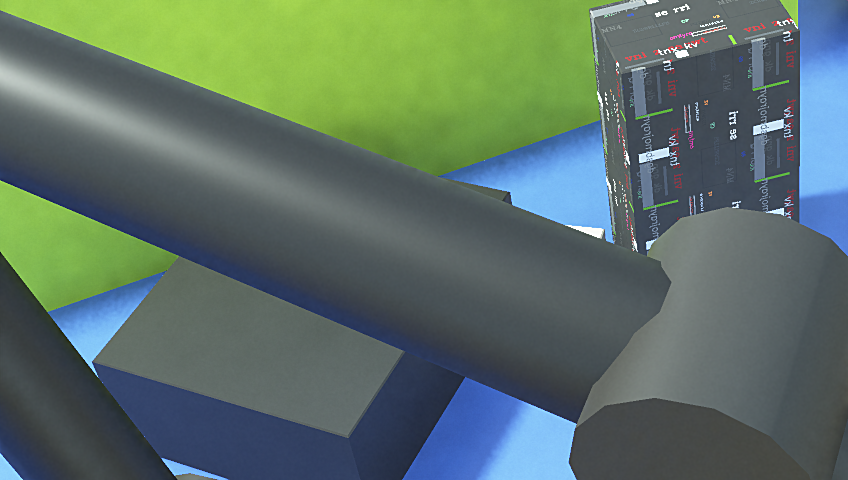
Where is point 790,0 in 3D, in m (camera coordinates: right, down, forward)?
(0.234, -0.153, 1.014)

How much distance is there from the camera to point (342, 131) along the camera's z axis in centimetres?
95.9

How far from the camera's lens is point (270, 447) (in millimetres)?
802

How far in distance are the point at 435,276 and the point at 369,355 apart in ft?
1.289

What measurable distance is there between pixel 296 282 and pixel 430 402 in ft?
1.371

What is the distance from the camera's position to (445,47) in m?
0.947

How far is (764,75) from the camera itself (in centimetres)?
79.9

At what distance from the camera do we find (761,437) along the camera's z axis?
1.196 ft

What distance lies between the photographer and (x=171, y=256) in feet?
3.194

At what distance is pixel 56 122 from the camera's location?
448mm

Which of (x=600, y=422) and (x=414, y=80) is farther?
(x=414, y=80)

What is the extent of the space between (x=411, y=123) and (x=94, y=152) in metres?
0.537

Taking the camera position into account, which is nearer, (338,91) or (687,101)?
(687,101)

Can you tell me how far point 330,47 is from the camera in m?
0.920

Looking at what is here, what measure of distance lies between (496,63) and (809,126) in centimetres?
19.9

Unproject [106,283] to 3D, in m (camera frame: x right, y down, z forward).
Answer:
(-0.194, 0.027, 0.970)

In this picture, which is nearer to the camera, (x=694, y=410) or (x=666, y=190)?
(x=694, y=410)
